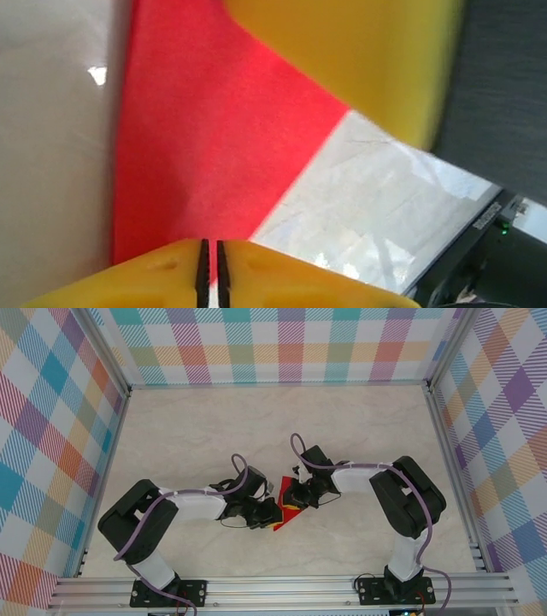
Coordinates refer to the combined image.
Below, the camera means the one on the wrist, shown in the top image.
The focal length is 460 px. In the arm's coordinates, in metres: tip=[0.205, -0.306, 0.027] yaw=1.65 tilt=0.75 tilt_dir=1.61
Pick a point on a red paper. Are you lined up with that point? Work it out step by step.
Red paper: pixel (204, 111)
Going straight down, the gripper lands at: (175, 231)
Error right in the picture ≈ 0.007 m
Error up in the picture ≈ 0.028 m
Picture right, in the arm's axes = (cos(yaw), sin(yaw)) = (cos(1.65), sin(1.65)) = (-0.079, 0.997)
Picture up, in the arm's axes = (-sin(yaw), cos(yaw)) = (-0.997, -0.079)
Move = error right · picture right + error up · picture up = 0.007 · (-0.079, 0.997) + 0.028 · (-0.997, -0.079) = (-0.028, 0.005) m
Target = tip + move = (0.205, -0.306) + (-0.028, 0.005) = (0.177, -0.301) m
Length of the move = √((-0.028)² + 0.005²) = 0.028 m
Lined up (within 0.02 m)? 0.028 ≥ 0.02, so no
